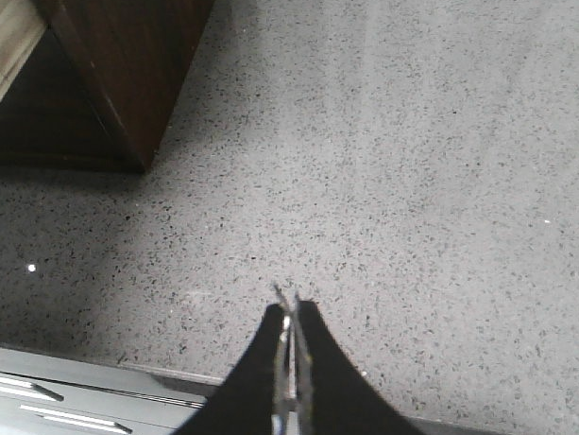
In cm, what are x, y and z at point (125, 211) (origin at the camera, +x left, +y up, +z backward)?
(10.9, 0.4, -30.8)

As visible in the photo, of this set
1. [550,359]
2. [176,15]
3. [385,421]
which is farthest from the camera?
[176,15]

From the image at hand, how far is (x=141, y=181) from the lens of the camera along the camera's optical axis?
1.051 feet

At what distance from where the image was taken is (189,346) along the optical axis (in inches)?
10.09

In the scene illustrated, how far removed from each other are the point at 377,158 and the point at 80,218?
0.666ft

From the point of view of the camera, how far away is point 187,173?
322 millimetres

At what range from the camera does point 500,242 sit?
27.7 centimetres

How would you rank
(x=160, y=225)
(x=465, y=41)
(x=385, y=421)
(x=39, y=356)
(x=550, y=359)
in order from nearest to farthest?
(x=385, y=421) < (x=550, y=359) < (x=39, y=356) < (x=160, y=225) < (x=465, y=41)

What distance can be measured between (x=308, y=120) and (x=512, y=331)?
0.193 m

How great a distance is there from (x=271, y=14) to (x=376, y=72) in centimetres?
12.0

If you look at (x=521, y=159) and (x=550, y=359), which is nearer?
(x=550, y=359)

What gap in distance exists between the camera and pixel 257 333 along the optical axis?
0.320 feet

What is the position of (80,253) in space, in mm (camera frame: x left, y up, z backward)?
(131, -23, -293)

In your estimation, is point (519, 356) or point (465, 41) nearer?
point (519, 356)

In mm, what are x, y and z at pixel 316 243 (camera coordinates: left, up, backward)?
(-17, -16, -286)

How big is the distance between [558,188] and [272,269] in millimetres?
188

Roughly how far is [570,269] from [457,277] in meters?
0.063

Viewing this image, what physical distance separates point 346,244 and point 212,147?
0.124 metres

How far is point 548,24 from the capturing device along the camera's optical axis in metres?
0.383

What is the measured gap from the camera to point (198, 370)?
0.818 ft

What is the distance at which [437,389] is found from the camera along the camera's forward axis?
9.27 inches

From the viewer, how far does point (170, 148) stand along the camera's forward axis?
1.098 feet
